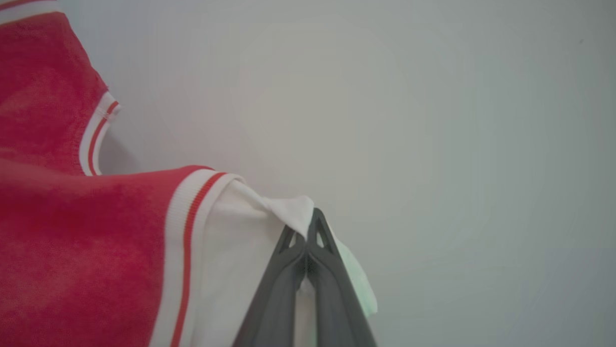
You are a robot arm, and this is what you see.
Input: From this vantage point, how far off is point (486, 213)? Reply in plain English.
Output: About 18.9 cm.
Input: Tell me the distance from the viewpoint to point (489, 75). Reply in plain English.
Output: 17.5 cm.
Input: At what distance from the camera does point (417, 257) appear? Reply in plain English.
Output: I'd say 19.7 cm.
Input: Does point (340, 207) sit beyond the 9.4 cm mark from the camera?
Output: Yes.
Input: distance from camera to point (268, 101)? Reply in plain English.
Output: Approximately 19.9 cm.
